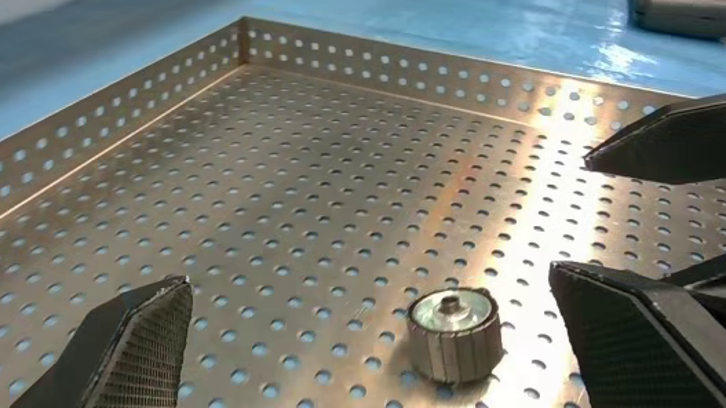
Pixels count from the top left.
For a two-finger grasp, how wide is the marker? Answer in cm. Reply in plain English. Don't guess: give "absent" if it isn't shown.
absent
Compared to 7.1 cm, is the lone roller wider? Don't guess: give "absent" if it isn't shown.
no
